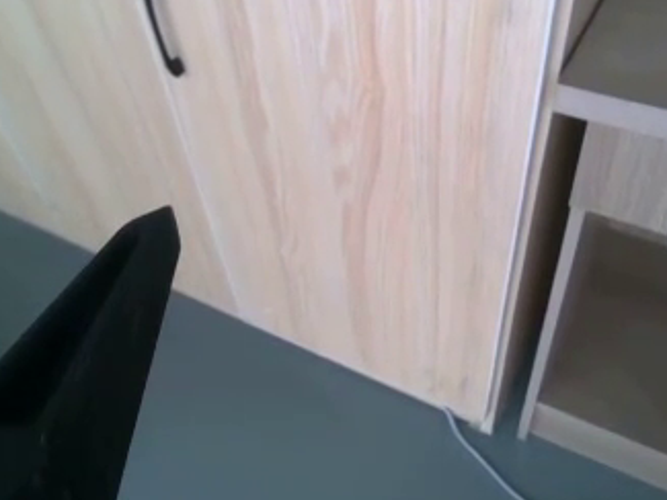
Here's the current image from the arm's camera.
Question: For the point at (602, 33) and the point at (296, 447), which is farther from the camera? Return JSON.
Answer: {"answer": "point at (296, 447)"}

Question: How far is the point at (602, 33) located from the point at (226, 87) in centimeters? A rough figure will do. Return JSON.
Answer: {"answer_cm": 35}

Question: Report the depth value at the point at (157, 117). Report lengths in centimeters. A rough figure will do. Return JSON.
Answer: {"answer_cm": 77}

